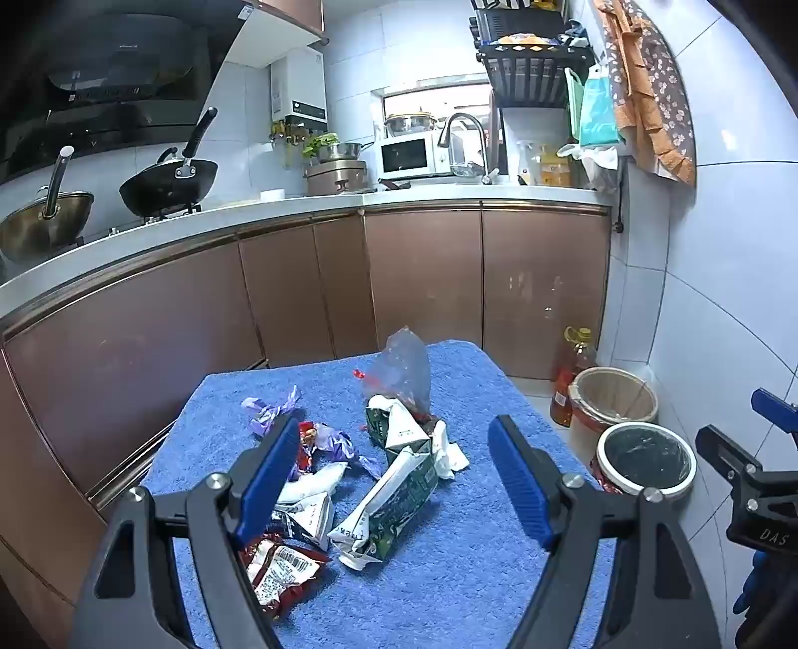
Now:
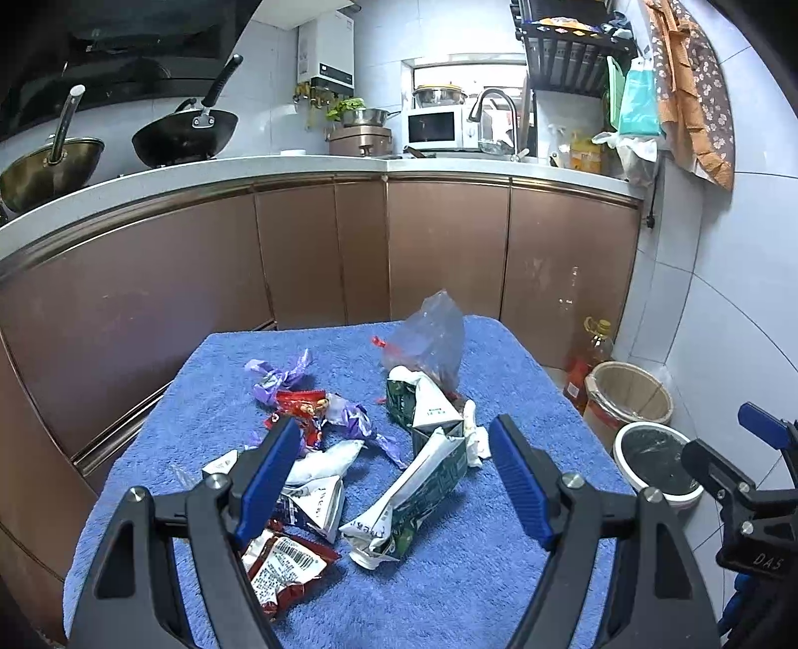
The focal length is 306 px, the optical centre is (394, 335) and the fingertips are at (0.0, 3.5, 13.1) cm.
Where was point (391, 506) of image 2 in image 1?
[367, 513]
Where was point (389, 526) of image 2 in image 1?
[367, 530]
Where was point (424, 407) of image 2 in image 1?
[395, 430]
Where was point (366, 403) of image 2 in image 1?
[351, 430]
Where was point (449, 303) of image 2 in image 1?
[410, 338]
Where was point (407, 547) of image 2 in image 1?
[388, 550]
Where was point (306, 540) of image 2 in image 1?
[303, 549]
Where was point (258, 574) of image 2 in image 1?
[263, 580]
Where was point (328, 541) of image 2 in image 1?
[322, 549]
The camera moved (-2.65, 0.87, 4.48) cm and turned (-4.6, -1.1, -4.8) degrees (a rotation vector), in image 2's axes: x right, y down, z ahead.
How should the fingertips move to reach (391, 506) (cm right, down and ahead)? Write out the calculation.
Same point in image 1: (367, 513)
Lens distortion: too large to triangulate
Depth by eye ≈ 18.2 cm
Right of the camera ≈ -0.2 cm
Down from the camera ≈ 11.4 cm
From the fingertips = (right, down, depth) - fingertips = (-0.2, 11.4, 18.2) - (0.0, 3.5, 13.1) = (-0.2, 7.9, 5.1) cm
Between the fingers? no
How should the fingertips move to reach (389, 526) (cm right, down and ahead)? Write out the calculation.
Same point in image 1: (367, 530)
Lens distortion: too large to triangulate
Depth by eye ≈ 17.6 cm
Right of the camera ≈ -0.4 cm
Down from the camera ≈ 12.7 cm
From the fingertips = (right, down, depth) - fingertips = (-0.4, 12.7, 17.6) - (0.0, 3.5, 13.1) = (-0.4, 9.2, 4.5) cm
Between the fingers? no
